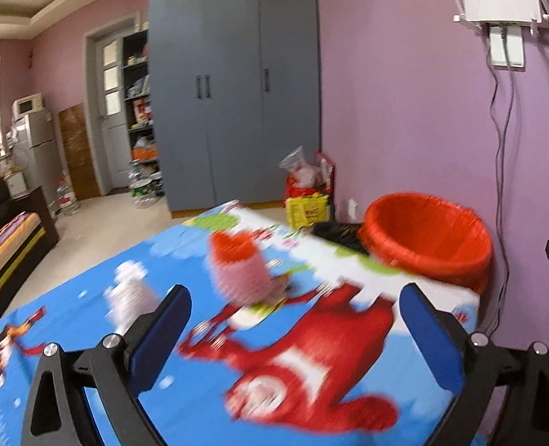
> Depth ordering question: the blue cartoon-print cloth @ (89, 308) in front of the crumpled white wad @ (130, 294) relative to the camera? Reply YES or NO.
NO.
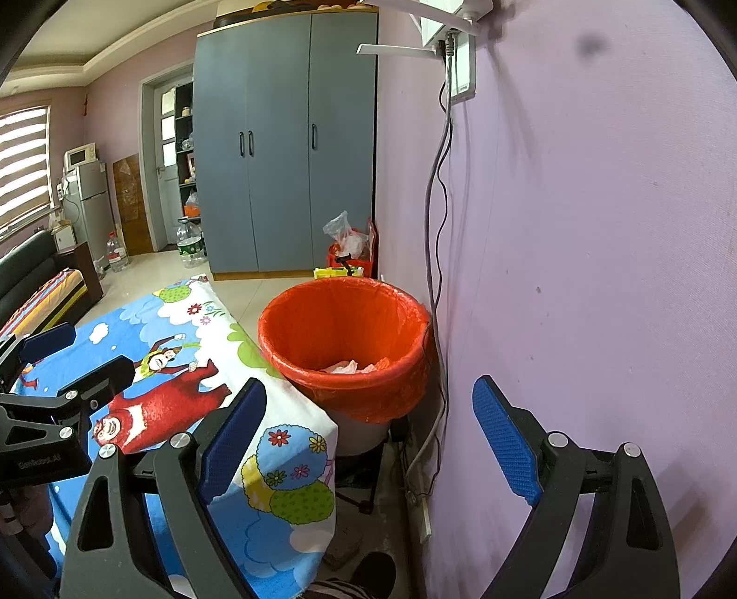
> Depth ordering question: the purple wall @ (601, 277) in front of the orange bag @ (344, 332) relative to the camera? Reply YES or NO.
YES.
